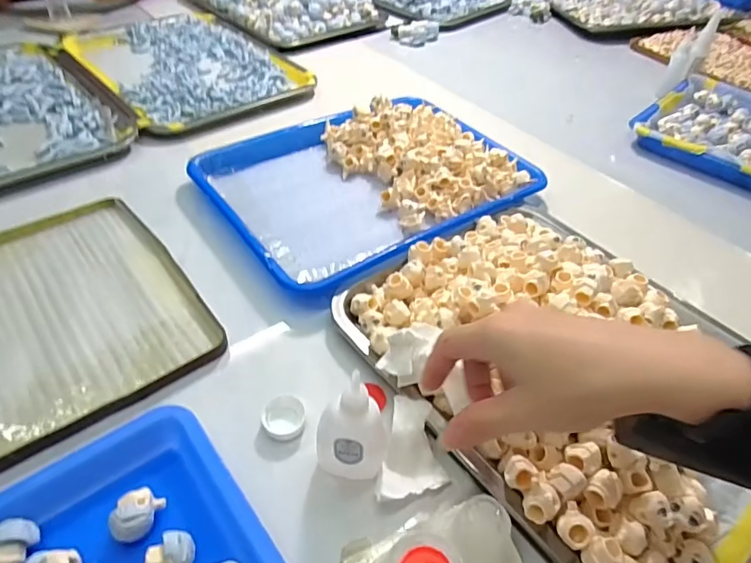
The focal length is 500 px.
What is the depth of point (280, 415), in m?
0.35
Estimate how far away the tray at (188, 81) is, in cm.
75.1
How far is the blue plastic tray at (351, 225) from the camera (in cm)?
54.6
